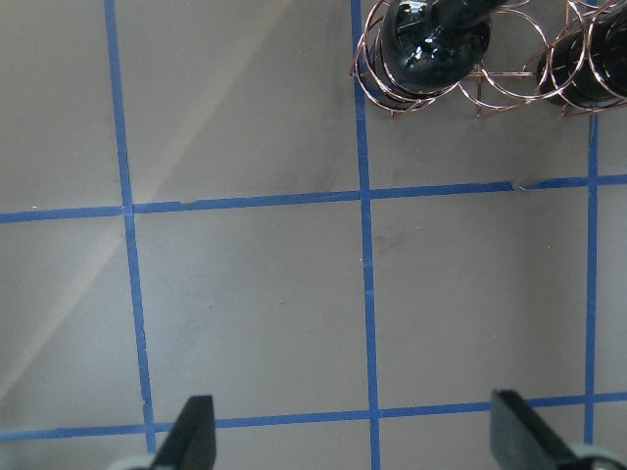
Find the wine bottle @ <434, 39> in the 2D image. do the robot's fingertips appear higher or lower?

lower

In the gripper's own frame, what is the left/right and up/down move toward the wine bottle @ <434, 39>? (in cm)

6.1 cm to the right; 16.8 cm up

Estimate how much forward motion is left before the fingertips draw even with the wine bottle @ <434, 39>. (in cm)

13.5 cm

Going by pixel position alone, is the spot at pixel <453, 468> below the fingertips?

yes

